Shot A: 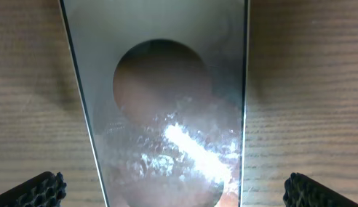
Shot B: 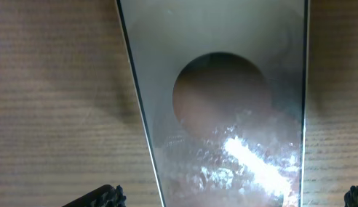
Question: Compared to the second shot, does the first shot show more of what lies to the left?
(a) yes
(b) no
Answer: b

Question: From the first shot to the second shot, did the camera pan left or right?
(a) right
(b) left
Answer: b

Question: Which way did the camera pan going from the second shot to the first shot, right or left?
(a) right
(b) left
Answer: a

